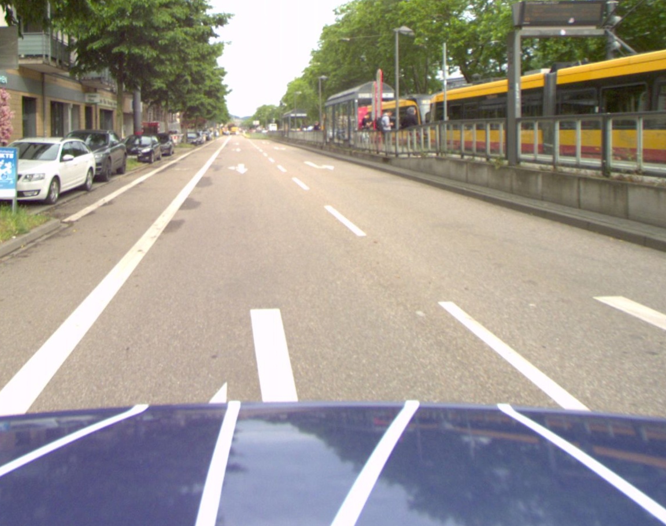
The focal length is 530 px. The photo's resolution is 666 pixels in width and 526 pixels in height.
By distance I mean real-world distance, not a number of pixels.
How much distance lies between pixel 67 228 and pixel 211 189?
19.3 ft

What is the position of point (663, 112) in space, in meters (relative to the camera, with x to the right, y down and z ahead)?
(8.55, -4.12, 15.29)

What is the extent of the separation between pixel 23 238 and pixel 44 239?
45 centimetres

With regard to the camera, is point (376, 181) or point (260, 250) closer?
point (260, 250)

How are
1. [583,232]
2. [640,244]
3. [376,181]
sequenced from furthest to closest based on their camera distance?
1. [376,181]
2. [583,232]
3. [640,244]

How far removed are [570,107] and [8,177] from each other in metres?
18.2

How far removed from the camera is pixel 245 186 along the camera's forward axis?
1511 cm

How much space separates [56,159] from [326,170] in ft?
35.7

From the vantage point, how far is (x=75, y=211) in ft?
36.1

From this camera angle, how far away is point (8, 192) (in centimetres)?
818

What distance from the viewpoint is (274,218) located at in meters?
10.0

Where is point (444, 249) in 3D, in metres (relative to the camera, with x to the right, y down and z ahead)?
(1.40, -0.24, 7.59)

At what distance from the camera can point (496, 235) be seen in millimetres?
8465

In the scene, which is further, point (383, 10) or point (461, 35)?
point (383, 10)

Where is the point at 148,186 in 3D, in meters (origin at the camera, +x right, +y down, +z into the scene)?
(-5.66, -2.20, 15.29)

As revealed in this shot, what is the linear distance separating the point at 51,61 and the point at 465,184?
54.6ft

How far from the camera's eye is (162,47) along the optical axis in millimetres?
18945

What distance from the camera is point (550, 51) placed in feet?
107

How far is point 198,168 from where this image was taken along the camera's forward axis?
22.2 meters

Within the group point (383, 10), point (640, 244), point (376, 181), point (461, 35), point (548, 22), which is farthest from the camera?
point (383, 10)

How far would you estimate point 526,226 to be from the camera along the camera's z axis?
900 centimetres

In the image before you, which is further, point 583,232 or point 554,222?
point 554,222

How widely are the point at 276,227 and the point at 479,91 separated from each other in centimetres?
1895
